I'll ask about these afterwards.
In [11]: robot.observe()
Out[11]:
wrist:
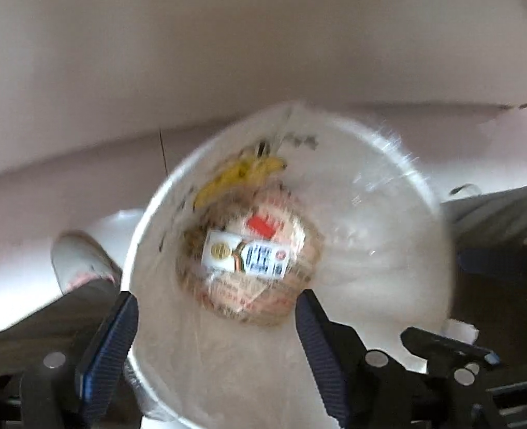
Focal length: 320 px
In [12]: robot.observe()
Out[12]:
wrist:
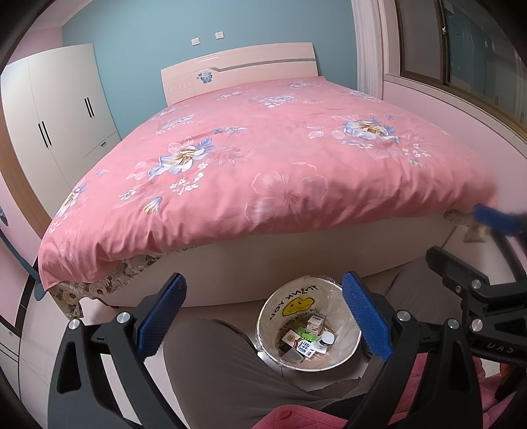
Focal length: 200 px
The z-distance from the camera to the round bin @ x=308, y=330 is 592 mm.
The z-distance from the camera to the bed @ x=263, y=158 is 429 mm.
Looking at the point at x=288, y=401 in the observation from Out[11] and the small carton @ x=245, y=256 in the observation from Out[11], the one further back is the small carton @ x=245, y=256 in the observation from Out[11].
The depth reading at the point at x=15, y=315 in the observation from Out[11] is 376 mm.
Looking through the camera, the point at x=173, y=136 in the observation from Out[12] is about 758 mm away.
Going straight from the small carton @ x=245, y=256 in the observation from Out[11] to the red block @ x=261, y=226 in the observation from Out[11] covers 52 mm.
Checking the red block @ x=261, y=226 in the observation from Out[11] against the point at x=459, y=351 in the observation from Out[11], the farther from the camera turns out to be the red block @ x=261, y=226 in the observation from Out[11].
